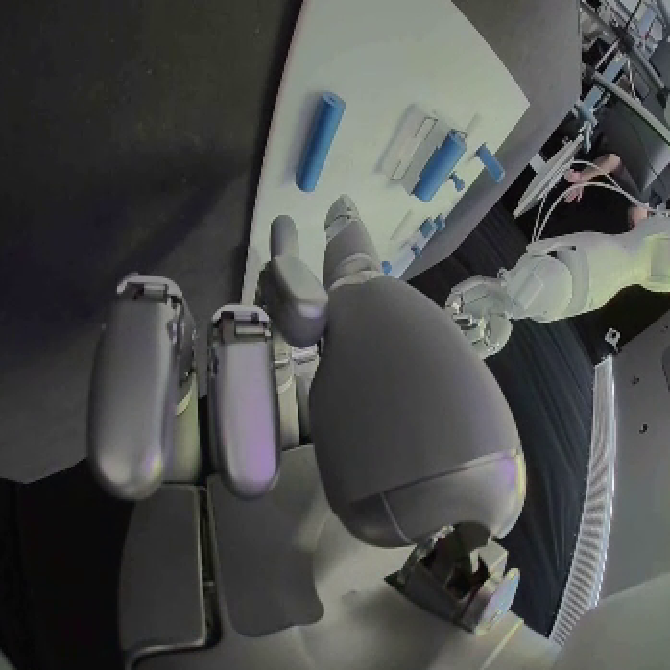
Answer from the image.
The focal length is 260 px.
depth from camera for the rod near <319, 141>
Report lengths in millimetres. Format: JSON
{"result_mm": 121}

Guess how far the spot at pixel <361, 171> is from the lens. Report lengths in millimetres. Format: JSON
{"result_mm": 189}

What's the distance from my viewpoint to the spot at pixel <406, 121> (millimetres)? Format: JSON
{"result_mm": 165}

